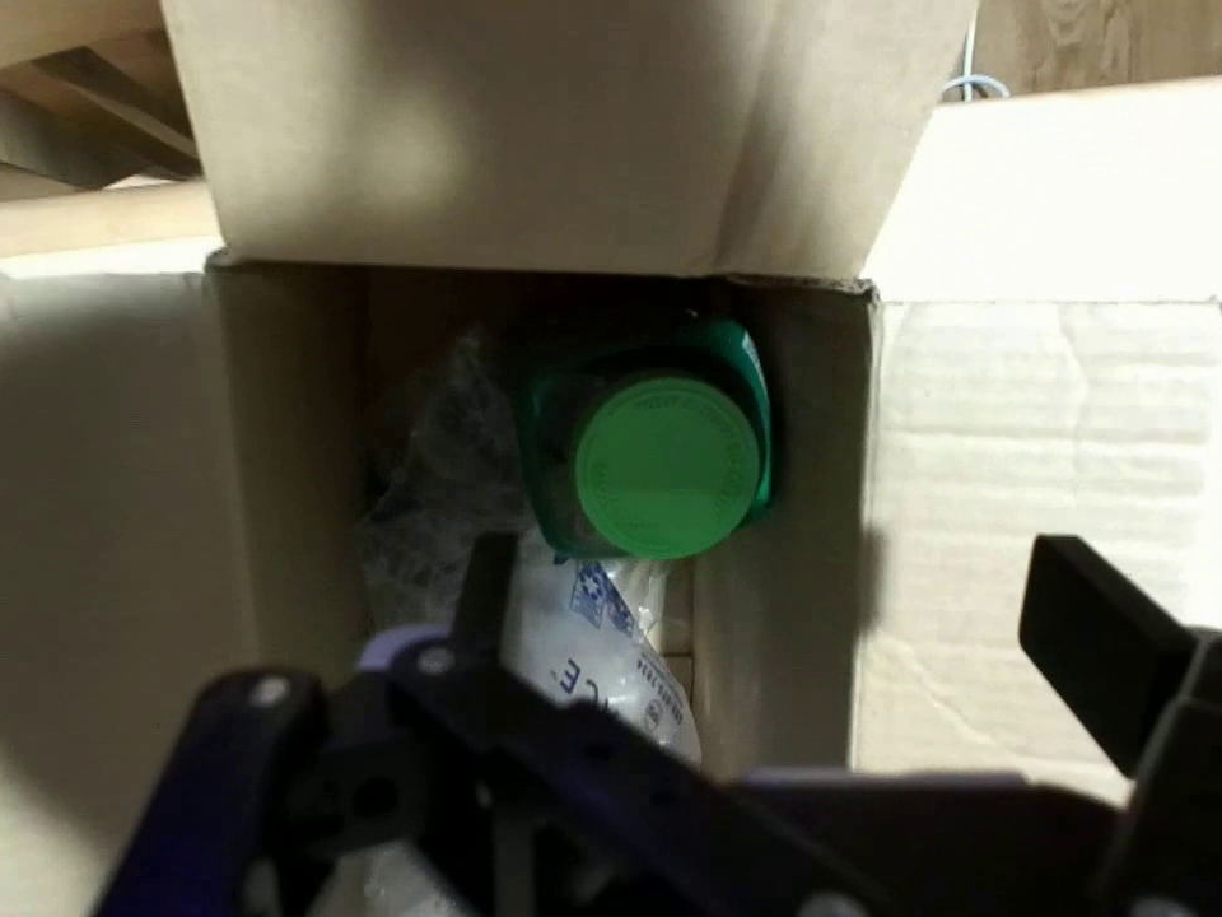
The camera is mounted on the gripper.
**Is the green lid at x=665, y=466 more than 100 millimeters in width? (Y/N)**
N

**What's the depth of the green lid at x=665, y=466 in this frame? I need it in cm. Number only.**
27.0

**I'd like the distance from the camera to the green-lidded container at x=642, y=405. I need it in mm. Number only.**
266

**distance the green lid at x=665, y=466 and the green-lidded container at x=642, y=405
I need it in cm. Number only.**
1.9

